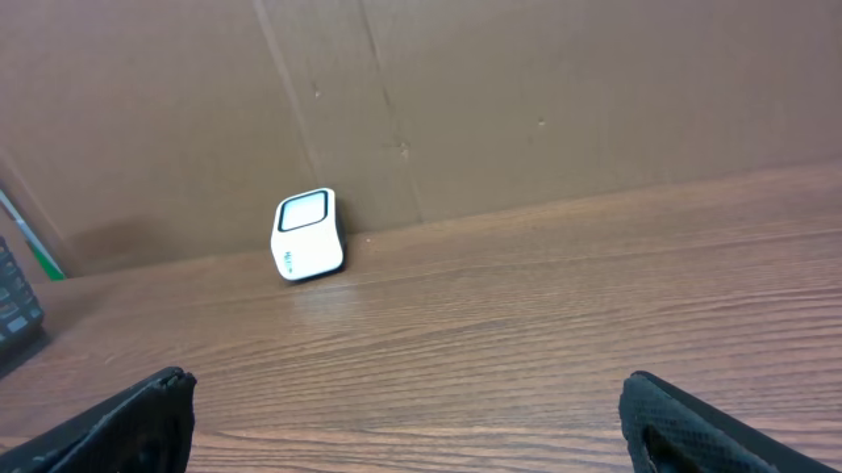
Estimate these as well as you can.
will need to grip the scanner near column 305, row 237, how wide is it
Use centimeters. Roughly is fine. 9 centimeters.
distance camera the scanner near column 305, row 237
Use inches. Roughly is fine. 22 inches.
